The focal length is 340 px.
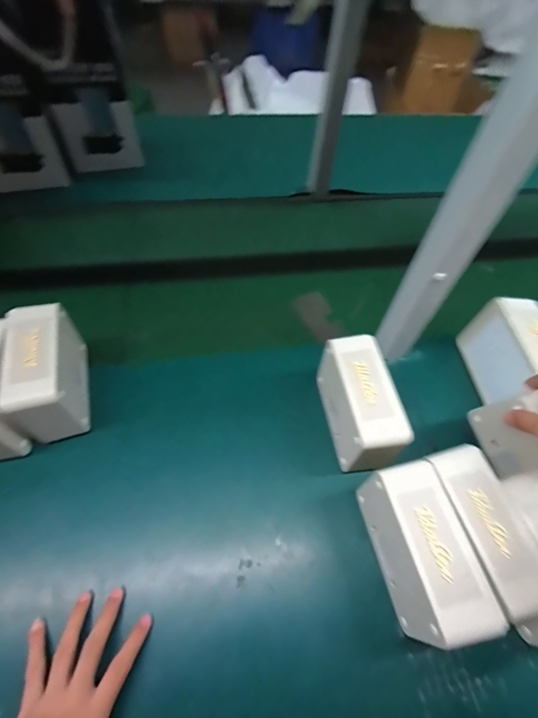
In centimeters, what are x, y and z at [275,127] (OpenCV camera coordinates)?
(1.8, -69.1, 102.7)

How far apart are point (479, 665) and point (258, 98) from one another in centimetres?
186.5

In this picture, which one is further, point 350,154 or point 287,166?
point 287,166

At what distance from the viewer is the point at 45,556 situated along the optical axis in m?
0.40

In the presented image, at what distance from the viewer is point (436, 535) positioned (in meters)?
0.30

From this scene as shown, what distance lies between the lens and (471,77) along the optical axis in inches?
81.73

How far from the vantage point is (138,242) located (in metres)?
0.80

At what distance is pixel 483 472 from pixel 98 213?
827 millimetres

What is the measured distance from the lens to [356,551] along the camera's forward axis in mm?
400

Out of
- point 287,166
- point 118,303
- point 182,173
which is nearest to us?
point 118,303

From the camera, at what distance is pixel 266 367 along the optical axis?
20.60 inches

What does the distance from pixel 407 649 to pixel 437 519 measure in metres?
0.15

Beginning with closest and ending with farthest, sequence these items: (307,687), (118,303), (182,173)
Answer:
1. (307,687)
2. (118,303)
3. (182,173)

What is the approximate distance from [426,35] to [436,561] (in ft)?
8.78

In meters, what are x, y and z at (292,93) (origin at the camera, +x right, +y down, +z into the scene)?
(0.106, -1.188, 1.534)

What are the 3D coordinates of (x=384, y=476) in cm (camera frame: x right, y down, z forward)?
(11.0, 11.2, 32.8)

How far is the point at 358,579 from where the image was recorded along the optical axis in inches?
15.18

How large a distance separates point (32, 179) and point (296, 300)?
0.60 m

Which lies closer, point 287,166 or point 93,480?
point 93,480

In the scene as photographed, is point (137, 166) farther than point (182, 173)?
No

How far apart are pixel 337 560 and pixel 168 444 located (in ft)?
0.84

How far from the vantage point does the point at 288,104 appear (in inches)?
61.24

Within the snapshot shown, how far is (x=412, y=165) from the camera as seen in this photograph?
40.02 inches
